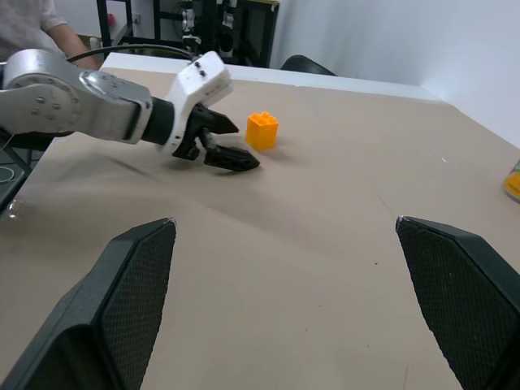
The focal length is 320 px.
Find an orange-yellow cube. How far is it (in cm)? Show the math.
Pixel: (262, 125)
Opposite edges: (260, 150), (264, 112)
Size in pixels = sqrt((264 - 260)^2 + (150 - 112)^2) = 38 px
Actual size: about 5.1 cm
Distance = focal length * actual size / size in pixels = 320 * 5.1 / 38 = 42.9 cm
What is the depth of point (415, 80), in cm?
83.5
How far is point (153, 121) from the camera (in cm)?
33.1
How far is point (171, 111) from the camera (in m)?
0.339
